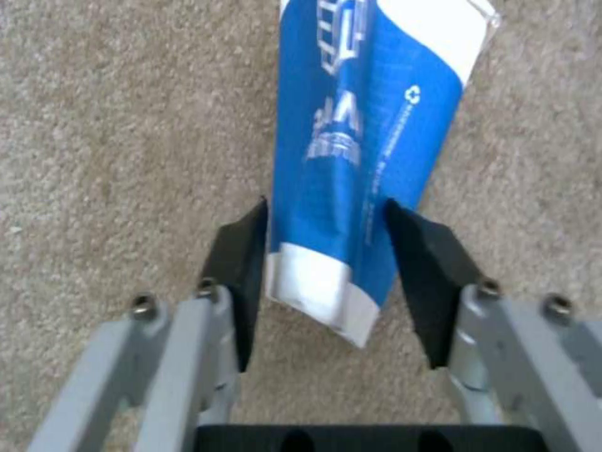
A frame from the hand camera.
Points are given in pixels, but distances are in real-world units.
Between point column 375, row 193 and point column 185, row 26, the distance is 10.7 cm.
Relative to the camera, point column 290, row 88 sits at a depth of 11.9 cm.
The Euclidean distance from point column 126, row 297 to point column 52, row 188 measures 6.1 cm.
